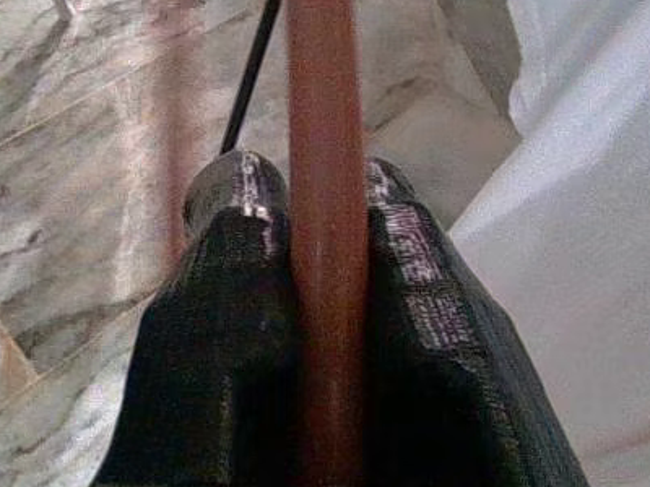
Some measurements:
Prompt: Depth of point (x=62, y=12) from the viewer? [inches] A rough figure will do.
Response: 35 inches.

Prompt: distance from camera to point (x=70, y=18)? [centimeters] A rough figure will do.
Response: 92 centimeters.

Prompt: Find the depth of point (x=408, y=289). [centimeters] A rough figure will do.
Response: 6 centimeters.

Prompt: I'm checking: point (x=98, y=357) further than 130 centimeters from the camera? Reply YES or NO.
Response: NO.

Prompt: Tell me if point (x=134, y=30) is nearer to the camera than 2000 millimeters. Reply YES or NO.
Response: YES.

